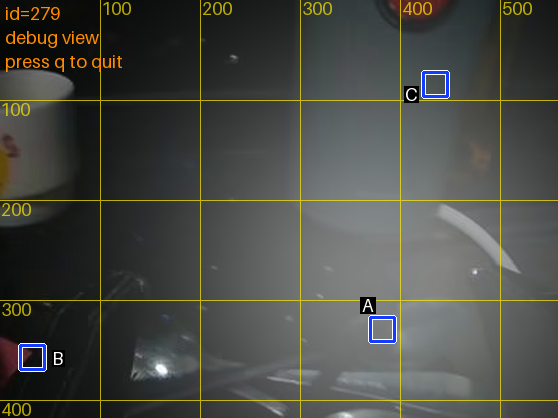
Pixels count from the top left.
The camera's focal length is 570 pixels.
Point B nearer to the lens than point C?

yes

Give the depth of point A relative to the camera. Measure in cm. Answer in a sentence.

I'd estimate 28.3 centimeters.

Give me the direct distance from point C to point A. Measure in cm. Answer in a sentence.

The distance is about 14.2 centimeters.

